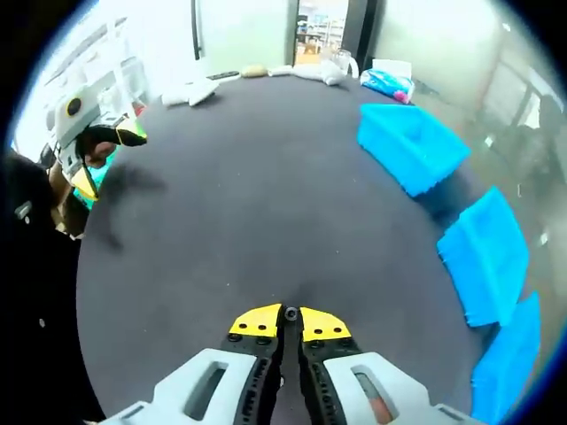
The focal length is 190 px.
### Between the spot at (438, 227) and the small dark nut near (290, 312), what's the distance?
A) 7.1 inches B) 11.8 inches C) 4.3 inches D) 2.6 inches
A

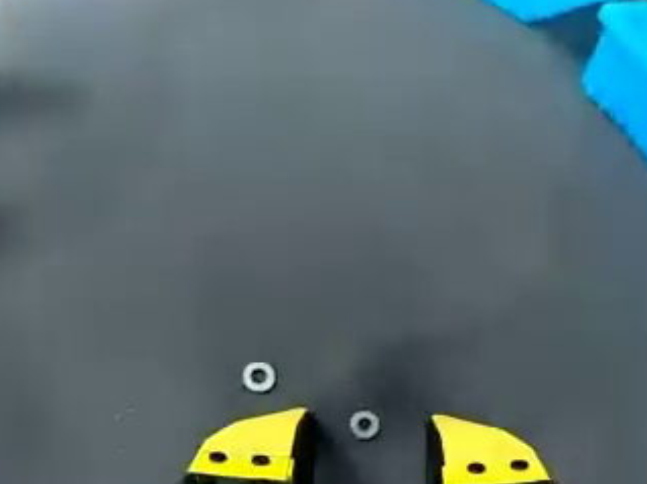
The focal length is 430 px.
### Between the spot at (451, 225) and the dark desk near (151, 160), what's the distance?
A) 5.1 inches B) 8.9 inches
A

